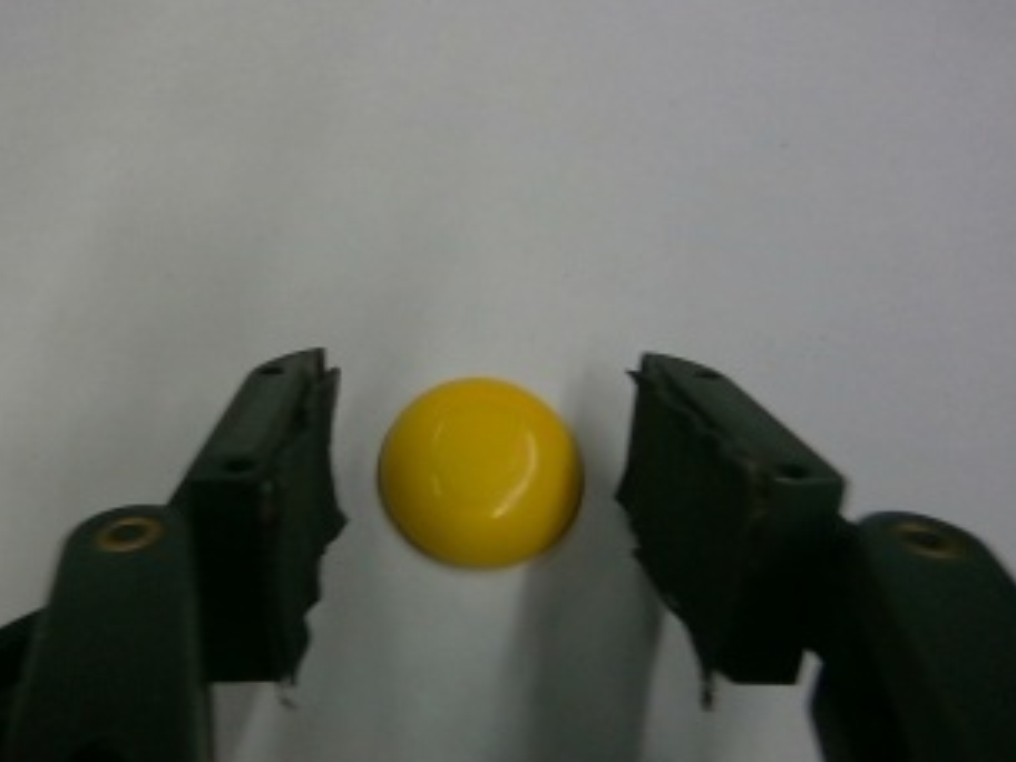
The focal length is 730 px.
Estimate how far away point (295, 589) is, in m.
0.076
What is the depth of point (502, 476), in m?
0.104
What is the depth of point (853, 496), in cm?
11.0
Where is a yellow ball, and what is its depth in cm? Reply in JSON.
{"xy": [479, 466], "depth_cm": 10.5}
